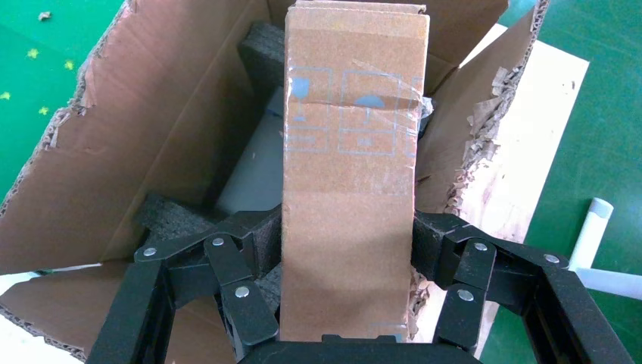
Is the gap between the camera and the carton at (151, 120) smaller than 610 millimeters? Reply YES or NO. YES
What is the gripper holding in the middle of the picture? A small cardboard box
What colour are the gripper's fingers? Black
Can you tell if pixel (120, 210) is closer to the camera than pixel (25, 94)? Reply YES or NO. YES
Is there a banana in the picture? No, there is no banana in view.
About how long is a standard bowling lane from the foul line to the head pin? About 18 metres (60 feet)
